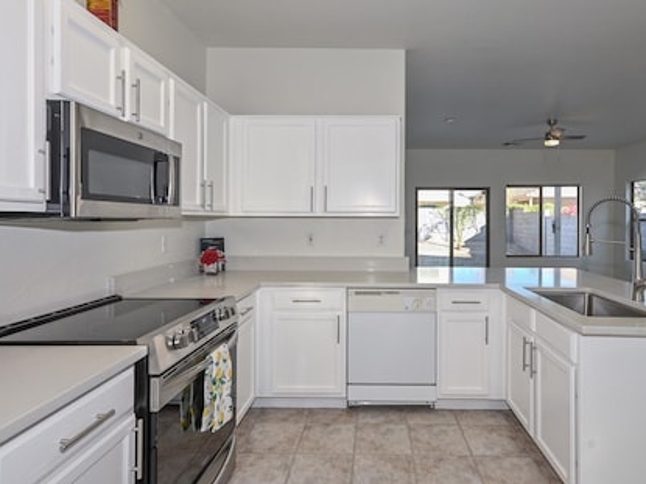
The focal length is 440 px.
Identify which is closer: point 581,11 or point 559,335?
point 559,335

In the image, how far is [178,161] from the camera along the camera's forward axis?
2.24 m

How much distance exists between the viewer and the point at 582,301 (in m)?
2.70

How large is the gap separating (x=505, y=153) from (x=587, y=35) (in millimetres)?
5474

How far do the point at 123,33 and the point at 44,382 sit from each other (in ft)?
6.62

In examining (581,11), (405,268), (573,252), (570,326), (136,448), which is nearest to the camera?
(136,448)

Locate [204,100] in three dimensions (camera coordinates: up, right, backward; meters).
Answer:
(0.90, -0.73, -2.83)

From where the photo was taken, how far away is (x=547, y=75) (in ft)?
13.1

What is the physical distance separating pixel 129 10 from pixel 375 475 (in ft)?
9.41

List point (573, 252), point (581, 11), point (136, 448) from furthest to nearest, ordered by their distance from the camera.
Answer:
point (573, 252) → point (581, 11) → point (136, 448)

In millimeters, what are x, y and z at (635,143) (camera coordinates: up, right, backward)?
(1775, 5667, -7412)

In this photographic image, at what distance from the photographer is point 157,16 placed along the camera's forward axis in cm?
284

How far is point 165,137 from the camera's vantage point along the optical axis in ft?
7.27

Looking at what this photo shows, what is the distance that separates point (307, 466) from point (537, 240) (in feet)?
24.4

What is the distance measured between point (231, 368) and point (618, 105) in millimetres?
5358

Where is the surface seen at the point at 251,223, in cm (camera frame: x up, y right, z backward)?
(16, -57, -372)

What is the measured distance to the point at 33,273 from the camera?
1.92 metres

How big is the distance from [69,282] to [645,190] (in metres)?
8.74

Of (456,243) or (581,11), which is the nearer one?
(581,11)

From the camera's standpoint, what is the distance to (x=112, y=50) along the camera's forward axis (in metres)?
1.82

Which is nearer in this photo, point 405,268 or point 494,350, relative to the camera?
point 494,350

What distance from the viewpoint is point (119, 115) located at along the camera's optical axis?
186cm

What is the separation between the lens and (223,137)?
10.5 ft
